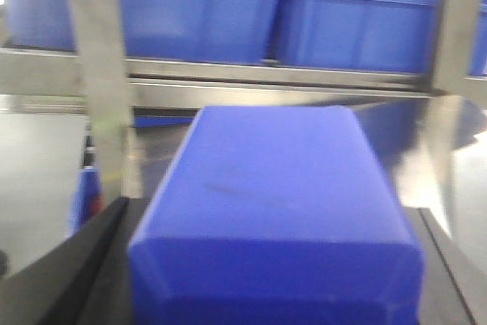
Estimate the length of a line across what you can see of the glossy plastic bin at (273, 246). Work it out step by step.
Actual size ≈ 4.1 cm
Edge pixels: (130, 246), (419, 246)
Size in pixels = 419 - 130 = 289 px
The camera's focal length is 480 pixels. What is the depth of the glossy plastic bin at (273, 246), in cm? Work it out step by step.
Depth = focal length * actual size / size in pixels = 480 * 4.1 / 289 = 6.8 cm
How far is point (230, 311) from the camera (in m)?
0.069
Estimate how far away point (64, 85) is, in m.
0.728
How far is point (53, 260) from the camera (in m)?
0.087
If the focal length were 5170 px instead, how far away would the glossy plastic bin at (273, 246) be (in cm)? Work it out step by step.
Depth = focal length * actual size / size in pixels = 5170 * 4.1 / 289 = 73.3 cm
